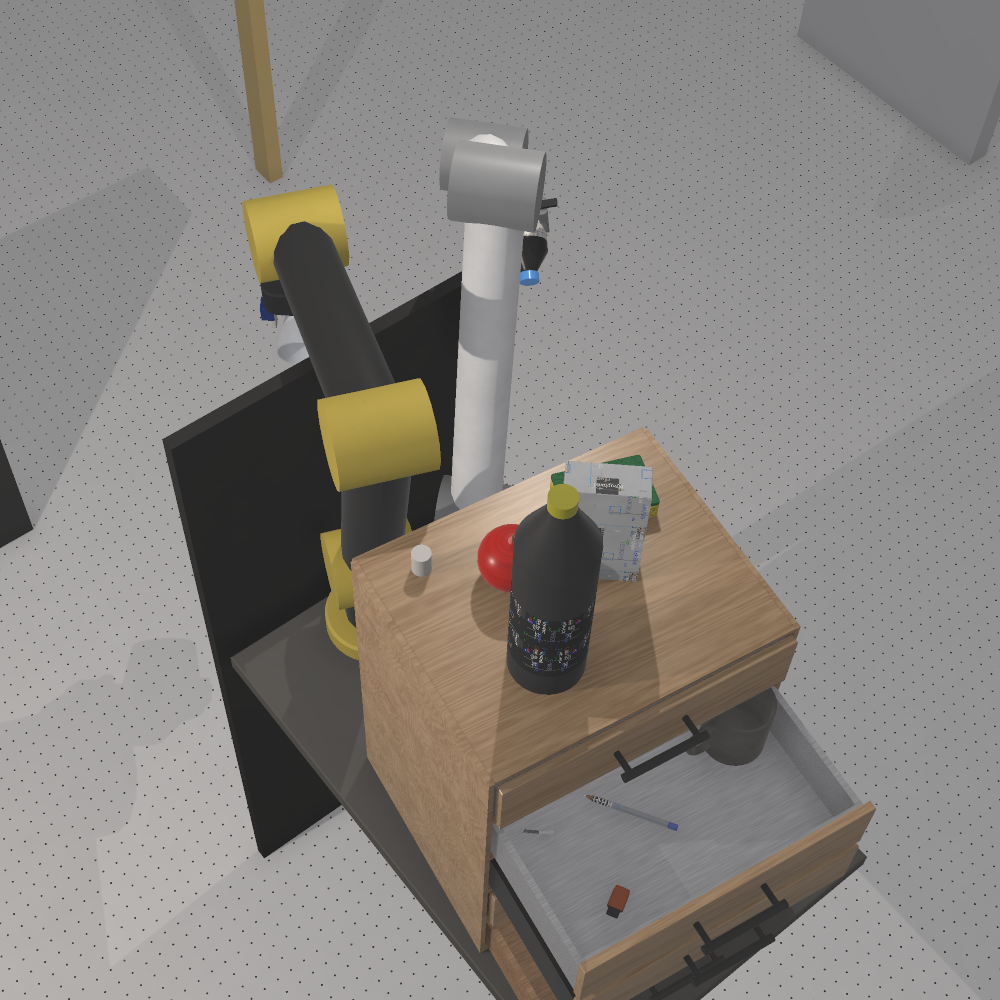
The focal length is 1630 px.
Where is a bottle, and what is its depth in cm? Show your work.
Position in the image: (553, 594)
Edge pixels: (511, 586), (596, 592)
Span in the image = sqrt((596 - 511)^2 + (592 - 586)^2) = 85 px
True span ≈ 8.5 cm
Depth = focal length * true span / span in the image = 1630 * 8.5 / 85 = 163.0 cm
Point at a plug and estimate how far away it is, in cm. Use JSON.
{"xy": [617, 901], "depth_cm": 183.1}
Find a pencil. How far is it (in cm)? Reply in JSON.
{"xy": [633, 812], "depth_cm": 189.4}
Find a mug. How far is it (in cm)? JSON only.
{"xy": [736, 741], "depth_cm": 188.9}
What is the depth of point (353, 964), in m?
2.875
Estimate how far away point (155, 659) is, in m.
3.214
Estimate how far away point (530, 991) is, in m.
2.006
